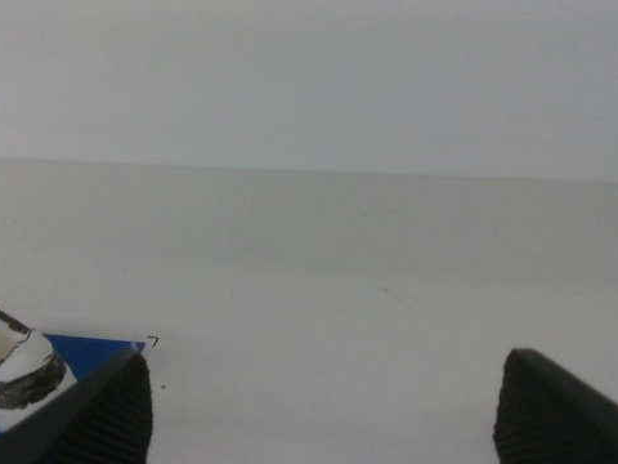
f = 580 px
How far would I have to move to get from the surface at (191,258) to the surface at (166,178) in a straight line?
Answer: about 16.2 cm
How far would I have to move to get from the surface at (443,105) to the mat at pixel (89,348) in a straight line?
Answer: about 39.9 cm
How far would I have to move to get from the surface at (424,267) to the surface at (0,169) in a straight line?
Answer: about 48.8 cm
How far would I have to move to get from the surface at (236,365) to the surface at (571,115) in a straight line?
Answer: about 41.0 cm
